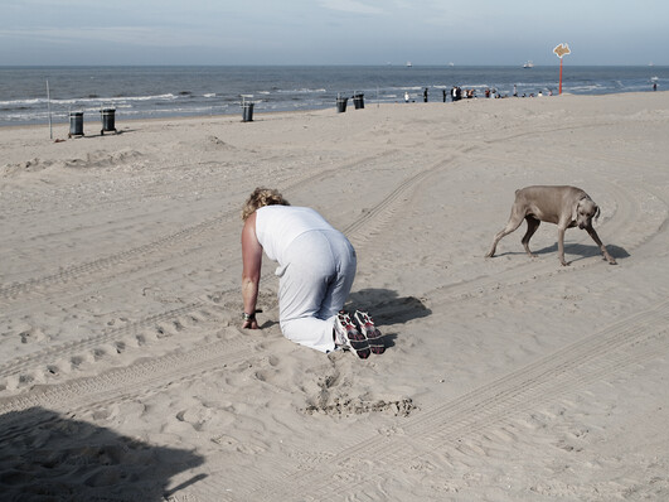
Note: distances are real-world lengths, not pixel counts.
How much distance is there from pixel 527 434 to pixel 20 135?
24616 millimetres

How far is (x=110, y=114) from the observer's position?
85.6 feet

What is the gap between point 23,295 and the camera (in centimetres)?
787

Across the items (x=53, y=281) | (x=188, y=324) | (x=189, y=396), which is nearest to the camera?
(x=189, y=396)

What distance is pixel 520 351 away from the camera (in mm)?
6321

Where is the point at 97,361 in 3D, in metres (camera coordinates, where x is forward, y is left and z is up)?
(6.07, 1.89, -0.88)

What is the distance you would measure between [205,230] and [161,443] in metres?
6.37

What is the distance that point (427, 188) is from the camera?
13941 mm

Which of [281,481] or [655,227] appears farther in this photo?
[655,227]

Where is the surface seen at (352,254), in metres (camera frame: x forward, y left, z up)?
(6.35, -0.15, -0.03)

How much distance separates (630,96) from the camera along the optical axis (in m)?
36.9

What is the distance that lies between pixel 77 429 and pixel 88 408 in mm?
315

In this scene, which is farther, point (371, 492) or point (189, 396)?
point (189, 396)

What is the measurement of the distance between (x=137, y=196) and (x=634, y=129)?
48.6ft

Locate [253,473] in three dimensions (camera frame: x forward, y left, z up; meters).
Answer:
(4.46, 0.47, -1.31)

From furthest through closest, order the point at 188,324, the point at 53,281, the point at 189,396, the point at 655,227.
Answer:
the point at 655,227, the point at 53,281, the point at 188,324, the point at 189,396

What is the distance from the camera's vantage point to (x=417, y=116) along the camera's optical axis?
27.5 meters

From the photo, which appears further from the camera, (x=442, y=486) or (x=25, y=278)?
(x=25, y=278)

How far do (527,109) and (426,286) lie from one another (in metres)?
22.0

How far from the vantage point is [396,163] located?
1667 centimetres

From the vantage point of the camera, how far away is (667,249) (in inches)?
387

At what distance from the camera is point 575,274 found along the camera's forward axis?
871cm

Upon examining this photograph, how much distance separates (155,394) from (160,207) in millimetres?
7148
